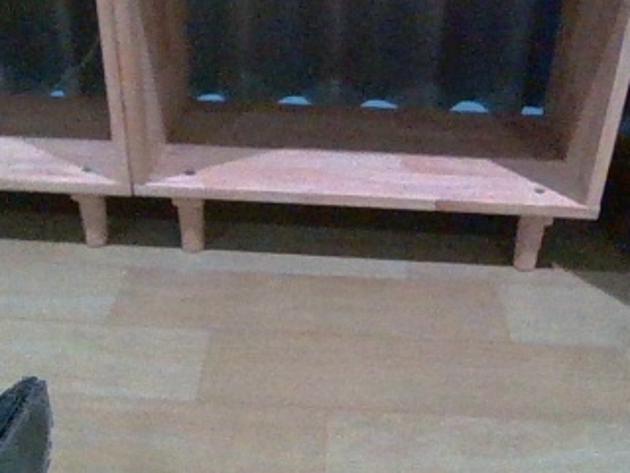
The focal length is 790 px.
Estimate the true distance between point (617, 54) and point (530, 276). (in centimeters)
30.5 centimeters
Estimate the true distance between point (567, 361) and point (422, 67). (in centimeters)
53.3 centimeters
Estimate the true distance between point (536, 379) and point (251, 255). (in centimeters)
41.0 centimeters
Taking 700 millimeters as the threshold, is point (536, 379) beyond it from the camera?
Yes
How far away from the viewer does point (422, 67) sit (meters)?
1.230 meters
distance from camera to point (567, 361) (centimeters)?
91.2 centimeters
